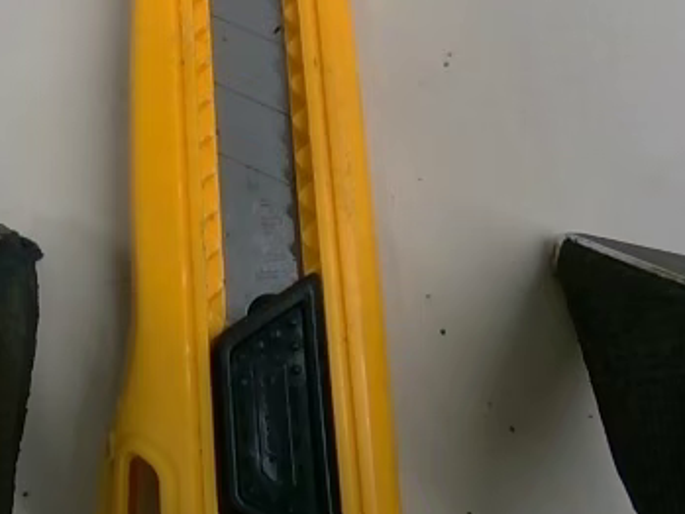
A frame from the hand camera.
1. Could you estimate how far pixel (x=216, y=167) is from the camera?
Approximately 8.9 centimeters.
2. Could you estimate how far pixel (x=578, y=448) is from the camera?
Approximately 10.1 centimeters.
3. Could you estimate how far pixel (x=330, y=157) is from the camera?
Approximately 9.1 centimeters.
